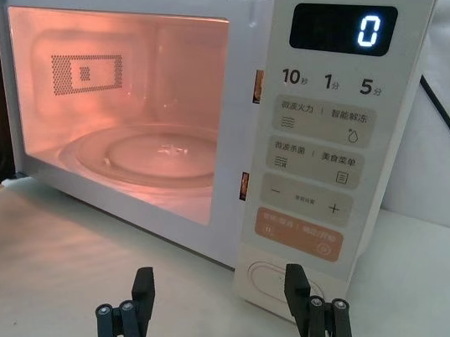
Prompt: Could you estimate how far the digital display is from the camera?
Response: 7.1 inches.

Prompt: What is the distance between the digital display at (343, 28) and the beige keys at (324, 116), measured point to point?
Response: 1.9 inches.

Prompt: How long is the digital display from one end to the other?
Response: 2.1 inches.

